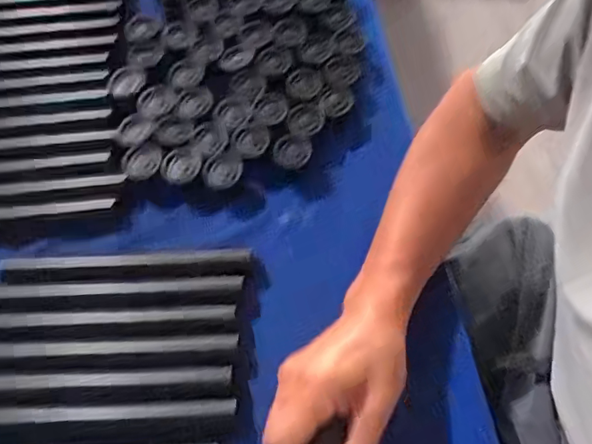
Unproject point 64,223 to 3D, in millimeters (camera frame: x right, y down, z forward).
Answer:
(-212, 1, 458)

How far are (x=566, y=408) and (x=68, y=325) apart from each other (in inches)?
15.91

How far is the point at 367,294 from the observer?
38.3cm

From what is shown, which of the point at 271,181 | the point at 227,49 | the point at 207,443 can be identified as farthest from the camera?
the point at 227,49

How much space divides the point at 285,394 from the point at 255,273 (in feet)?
0.43

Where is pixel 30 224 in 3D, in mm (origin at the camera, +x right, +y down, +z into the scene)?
(-243, 2, 457)

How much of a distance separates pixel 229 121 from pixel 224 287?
162 mm

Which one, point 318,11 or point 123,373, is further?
point 318,11

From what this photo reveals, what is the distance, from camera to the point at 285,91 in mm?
493

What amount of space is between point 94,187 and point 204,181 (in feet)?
0.34

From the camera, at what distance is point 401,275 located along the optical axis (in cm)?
37.5

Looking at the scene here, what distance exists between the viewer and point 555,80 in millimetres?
344

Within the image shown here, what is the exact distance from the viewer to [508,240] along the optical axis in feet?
1.73

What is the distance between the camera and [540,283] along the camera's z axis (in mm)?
502

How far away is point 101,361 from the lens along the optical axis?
1.327 ft

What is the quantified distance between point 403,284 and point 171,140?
10.06 inches

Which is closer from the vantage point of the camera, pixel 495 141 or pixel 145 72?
pixel 495 141

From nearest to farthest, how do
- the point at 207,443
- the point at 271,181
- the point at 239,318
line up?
the point at 207,443
the point at 239,318
the point at 271,181

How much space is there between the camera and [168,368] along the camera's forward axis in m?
0.40

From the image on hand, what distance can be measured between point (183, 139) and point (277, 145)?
0.297 ft

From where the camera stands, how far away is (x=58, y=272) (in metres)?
0.43

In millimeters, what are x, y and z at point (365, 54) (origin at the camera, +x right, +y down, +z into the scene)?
(72, -175, 523)

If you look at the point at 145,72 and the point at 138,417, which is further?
the point at 145,72
